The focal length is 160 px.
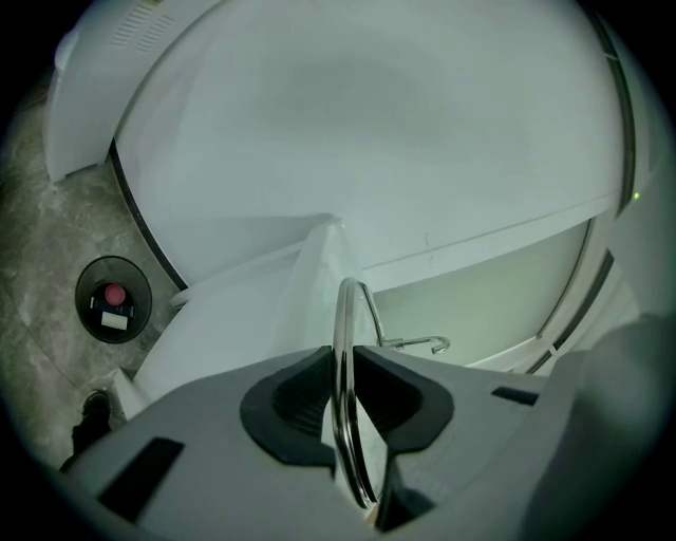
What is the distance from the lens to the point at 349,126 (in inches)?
10.21

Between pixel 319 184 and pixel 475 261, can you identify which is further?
pixel 475 261

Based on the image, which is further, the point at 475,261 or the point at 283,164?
the point at 475,261

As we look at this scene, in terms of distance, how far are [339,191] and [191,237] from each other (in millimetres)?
501

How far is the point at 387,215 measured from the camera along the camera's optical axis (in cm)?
35.7

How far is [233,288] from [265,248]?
0.14 m

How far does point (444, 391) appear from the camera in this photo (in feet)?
0.15

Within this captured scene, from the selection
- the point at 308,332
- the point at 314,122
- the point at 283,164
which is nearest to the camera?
the point at 308,332

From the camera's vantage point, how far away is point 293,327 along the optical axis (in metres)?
0.15

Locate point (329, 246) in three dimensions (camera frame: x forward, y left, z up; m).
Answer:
(0.282, 0.019, 0.041)

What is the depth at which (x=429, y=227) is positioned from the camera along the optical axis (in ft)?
1.20

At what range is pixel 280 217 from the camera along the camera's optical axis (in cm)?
37.1

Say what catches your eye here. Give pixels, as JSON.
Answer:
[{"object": "floor drain", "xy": [114, 300]}]

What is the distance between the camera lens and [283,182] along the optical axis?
326 mm

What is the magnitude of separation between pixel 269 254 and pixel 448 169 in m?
0.48

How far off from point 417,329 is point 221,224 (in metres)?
0.99

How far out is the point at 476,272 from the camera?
59.2 cm

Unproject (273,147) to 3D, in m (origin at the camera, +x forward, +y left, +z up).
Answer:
(0.284, 0.146, 0.269)
